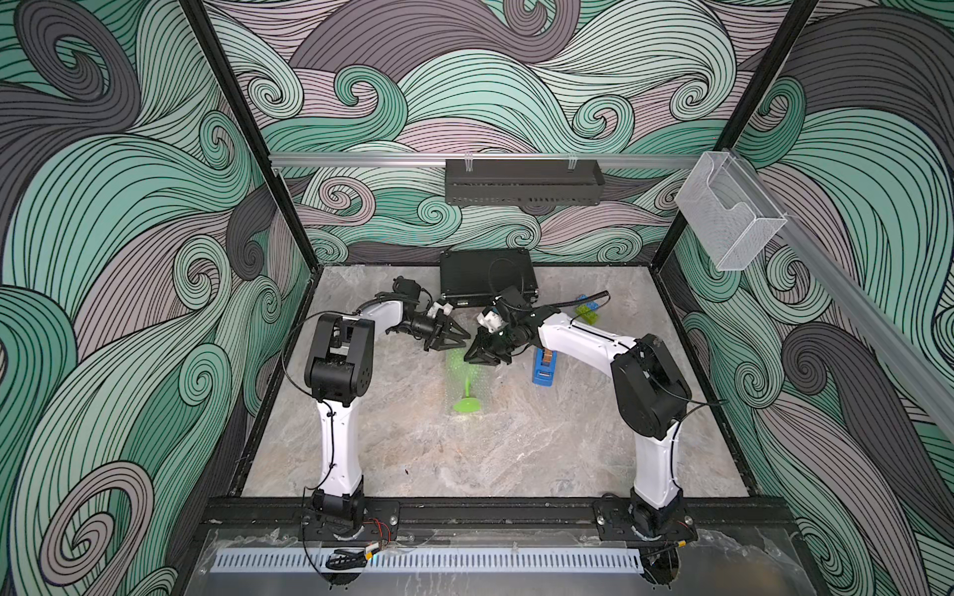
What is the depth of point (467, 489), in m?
0.79
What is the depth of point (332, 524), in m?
0.68
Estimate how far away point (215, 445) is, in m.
0.80
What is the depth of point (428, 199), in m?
1.09
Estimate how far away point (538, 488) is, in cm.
79.5
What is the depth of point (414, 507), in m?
0.78
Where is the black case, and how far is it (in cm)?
(489, 275), 79.8 cm
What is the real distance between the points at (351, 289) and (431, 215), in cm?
35.3
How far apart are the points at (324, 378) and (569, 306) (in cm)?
48.6
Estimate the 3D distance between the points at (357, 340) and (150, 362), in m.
0.40
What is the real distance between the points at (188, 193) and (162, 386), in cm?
37.6
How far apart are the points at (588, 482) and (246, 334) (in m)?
0.90
